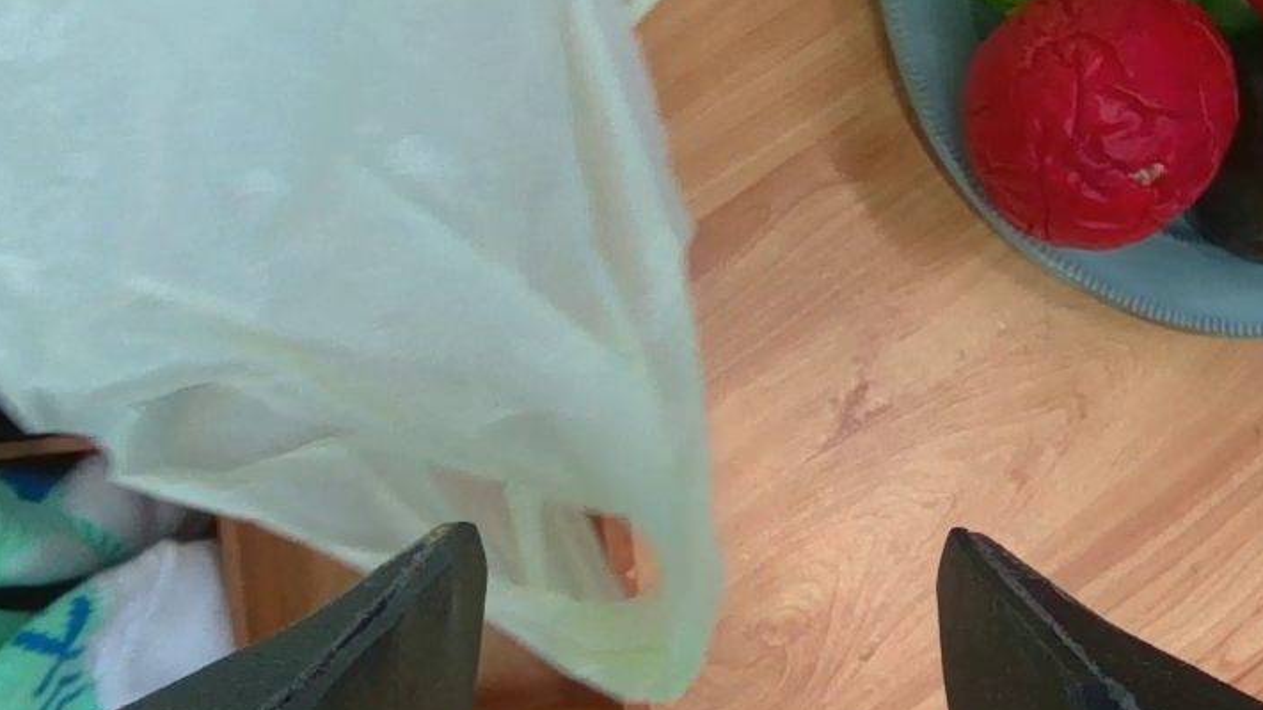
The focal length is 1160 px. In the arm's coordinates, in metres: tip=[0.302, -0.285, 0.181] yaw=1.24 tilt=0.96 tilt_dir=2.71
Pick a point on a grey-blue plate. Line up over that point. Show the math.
Grey-blue plate: pixel (1169, 279)
Where the gripper would land: (622, 535)
Error right in the image ≈ 0.151 m
Error up in the image ≈ 0.074 m
Image right, in the arm's axes = (cos(yaw), sin(yaw)) = (cos(1.24), sin(1.24)) = (0.325, 0.946)
Image up, in the arm's axes = (-sin(yaw), cos(yaw)) = (-0.946, 0.325)
Move = error right × image right + error up × image up = 0.151 × (0.325, 0.946) + 0.074 × (-0.946, 0.325) = (-0.021, 0.167) m
New position = tip + move = (0.302, -0.285) + (-0.021, 0.167) = (0.281, -0.118) m
Distance to move = √((-0.021)² + 0.167²) = 0.168 m
Lined up already (within 0.02 m)? 0.168 ≥ 0.02, so no
